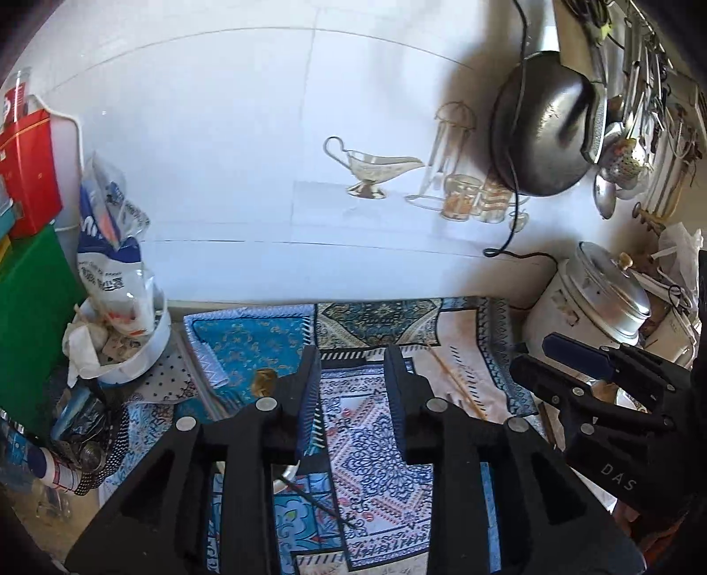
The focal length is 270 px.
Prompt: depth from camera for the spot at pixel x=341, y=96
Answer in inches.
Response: 10.2

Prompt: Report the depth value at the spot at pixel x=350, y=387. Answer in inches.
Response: 16.2

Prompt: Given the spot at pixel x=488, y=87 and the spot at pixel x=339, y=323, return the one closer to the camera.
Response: spot at pixel x=488, y=87

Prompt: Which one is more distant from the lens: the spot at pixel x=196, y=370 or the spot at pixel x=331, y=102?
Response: spot at pixel x=196, y=370

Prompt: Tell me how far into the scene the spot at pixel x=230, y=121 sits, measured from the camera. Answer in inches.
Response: 10.0

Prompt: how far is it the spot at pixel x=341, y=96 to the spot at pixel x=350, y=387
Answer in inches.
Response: 16.1

